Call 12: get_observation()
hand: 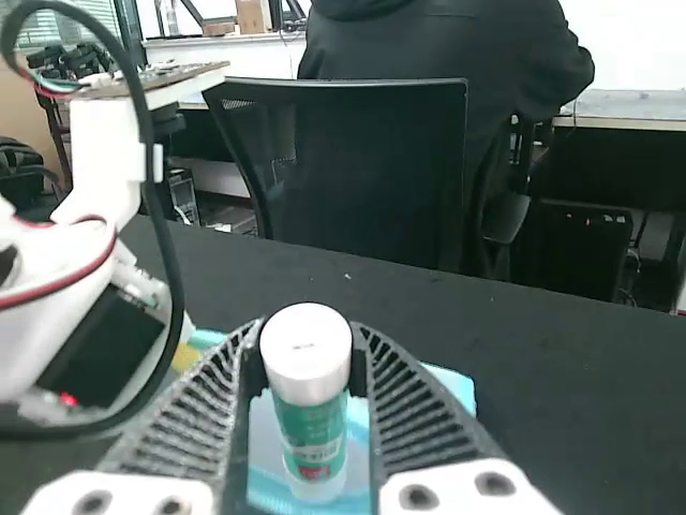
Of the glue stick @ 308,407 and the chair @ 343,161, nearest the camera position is the glue stick.
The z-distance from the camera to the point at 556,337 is 38.9 centimeters.
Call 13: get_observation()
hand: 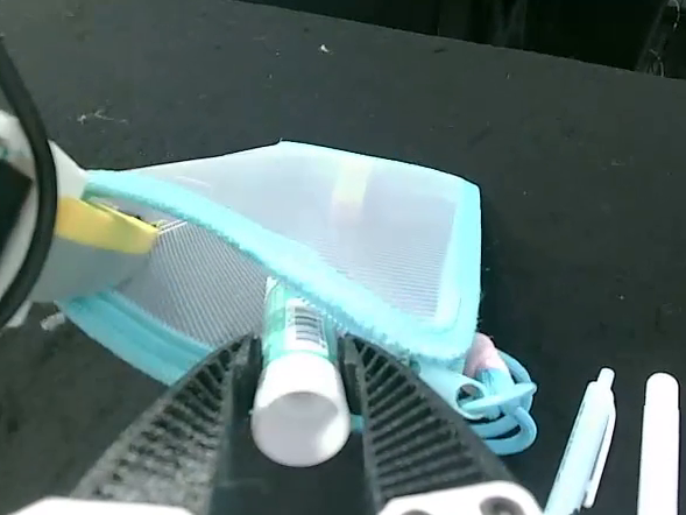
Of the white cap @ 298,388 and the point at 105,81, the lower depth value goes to the white cap @ 298,388.
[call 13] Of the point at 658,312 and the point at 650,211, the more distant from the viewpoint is the point at 650,211.
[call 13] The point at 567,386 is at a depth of 23.2 centimeters.
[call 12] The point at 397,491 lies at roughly 7.4 centimeters from the camera.
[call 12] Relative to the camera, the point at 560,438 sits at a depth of 29.7 centimeters.
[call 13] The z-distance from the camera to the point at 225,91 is 38.6 centimeters.
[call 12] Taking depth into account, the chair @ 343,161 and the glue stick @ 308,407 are 68.6 centimeters apart.
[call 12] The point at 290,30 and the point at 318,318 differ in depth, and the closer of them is the point at 318,318.
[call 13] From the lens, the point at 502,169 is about 32.1 centimeters away.
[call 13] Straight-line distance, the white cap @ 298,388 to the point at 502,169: 24.9 centimeters.
